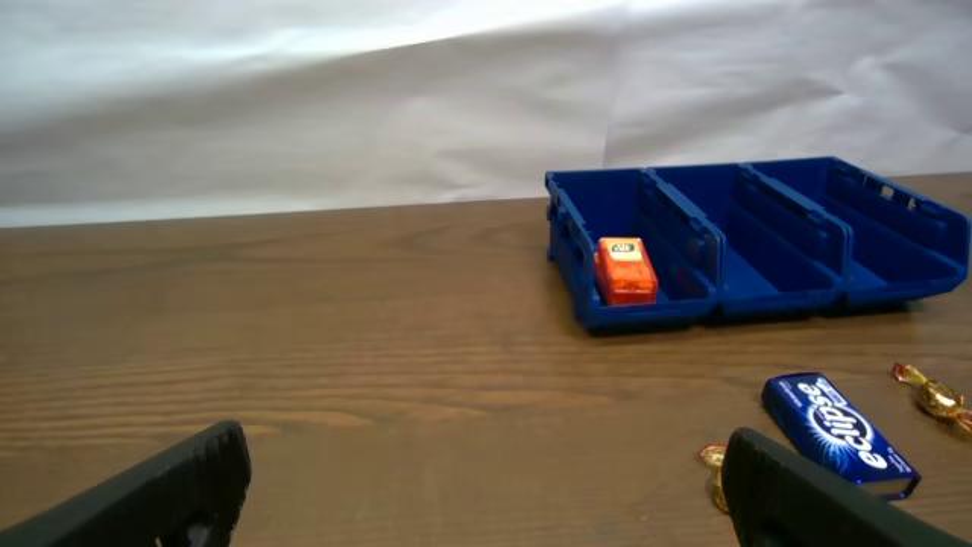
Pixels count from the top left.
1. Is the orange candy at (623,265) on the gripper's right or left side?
right
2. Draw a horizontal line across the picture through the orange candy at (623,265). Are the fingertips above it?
nope
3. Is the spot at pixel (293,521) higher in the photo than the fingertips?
nope
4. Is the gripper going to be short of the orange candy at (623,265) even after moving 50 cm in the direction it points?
nope
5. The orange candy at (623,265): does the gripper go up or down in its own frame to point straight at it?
down
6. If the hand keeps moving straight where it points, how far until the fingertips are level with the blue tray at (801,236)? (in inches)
~12.5 in
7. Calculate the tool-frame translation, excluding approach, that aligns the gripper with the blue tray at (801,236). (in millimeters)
247 mm to the right and 77 mm down
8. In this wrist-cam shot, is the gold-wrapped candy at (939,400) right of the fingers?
yep
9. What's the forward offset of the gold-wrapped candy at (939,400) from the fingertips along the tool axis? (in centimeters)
~18.8 cm
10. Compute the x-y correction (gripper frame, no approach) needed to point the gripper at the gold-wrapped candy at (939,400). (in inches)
11.1 in to the right and 5.3 in down
